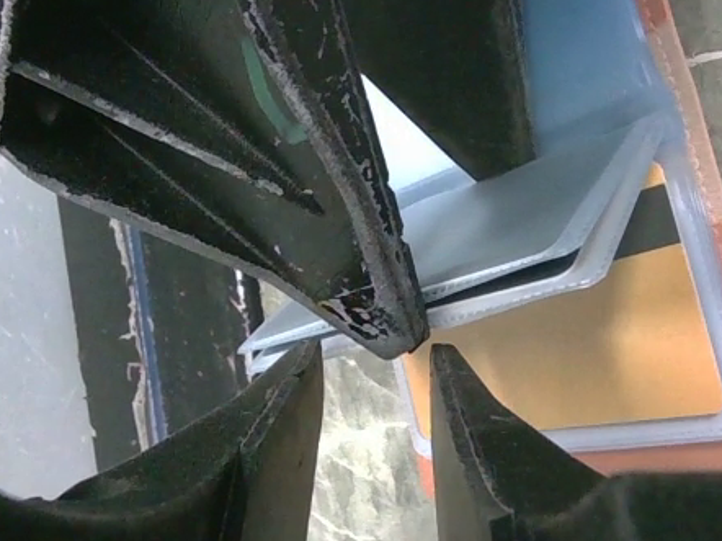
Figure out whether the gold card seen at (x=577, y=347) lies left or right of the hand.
right
